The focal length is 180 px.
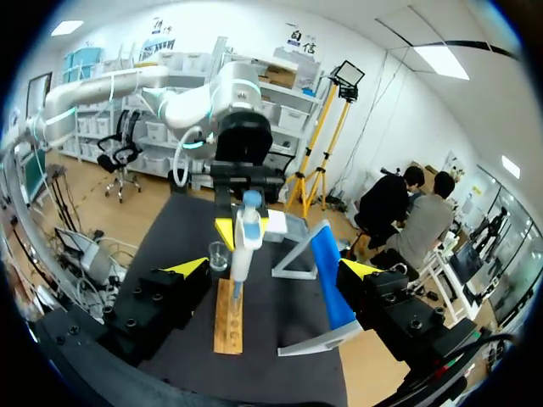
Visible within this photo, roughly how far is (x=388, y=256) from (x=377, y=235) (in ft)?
2.196

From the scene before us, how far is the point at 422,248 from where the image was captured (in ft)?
3.077

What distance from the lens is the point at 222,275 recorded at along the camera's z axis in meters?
0.528

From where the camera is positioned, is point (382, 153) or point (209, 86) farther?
point (382, 153)

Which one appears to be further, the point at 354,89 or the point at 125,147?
the point at 354,89

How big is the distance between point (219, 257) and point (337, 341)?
0.409 meters

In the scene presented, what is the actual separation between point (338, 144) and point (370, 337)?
2382mm

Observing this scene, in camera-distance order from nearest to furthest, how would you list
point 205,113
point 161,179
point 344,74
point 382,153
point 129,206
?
point 205,113
point 344,74
point 129,206
point 161,179
point 382,153

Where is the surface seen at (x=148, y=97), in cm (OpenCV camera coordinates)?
(-45.4, -36.3, 44.1)

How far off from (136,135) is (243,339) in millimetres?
2322

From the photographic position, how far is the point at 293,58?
1.706 metres

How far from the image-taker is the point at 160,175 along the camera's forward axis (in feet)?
6.372

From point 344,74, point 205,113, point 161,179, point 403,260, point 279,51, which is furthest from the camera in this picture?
point 161,179

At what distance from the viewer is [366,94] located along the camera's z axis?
1946mm

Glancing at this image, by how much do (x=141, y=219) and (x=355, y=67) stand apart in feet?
8.280

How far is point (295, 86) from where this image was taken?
1919mm

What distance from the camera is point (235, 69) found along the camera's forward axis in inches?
11.86

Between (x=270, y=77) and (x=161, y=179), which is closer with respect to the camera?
(x=270, y=77)

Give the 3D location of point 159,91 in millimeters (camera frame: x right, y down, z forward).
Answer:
(-409, -382, 452)

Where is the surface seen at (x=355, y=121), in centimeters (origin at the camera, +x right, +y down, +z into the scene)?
(113.1, -108.0, 216.8)

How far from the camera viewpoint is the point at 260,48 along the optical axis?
162.1 centimetres

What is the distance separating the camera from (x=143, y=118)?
5.397ft

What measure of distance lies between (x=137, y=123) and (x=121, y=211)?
1.032m
